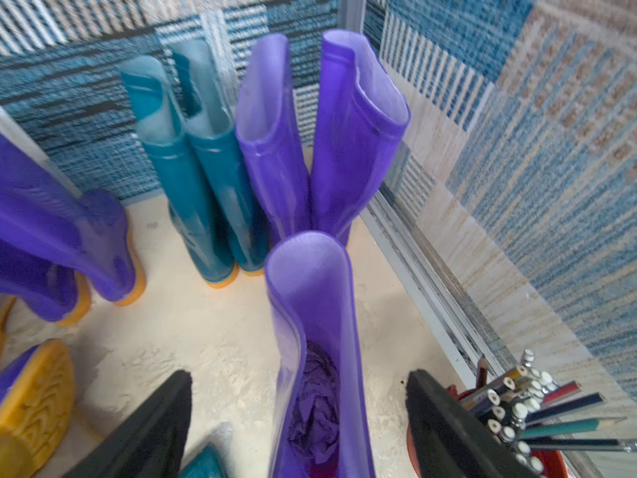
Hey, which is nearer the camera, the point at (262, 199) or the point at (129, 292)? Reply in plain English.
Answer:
That's the point at (262, 199).
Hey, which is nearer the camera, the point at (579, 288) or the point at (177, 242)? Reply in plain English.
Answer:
That's the point at (579, 288).
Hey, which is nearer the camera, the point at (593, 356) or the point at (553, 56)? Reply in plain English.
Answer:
That's the point at (553, 56).
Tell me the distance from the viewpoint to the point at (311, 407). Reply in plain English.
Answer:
Its depth is about 278 millimetres.
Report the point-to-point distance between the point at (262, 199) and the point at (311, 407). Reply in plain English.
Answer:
Close to 208 millimetres.
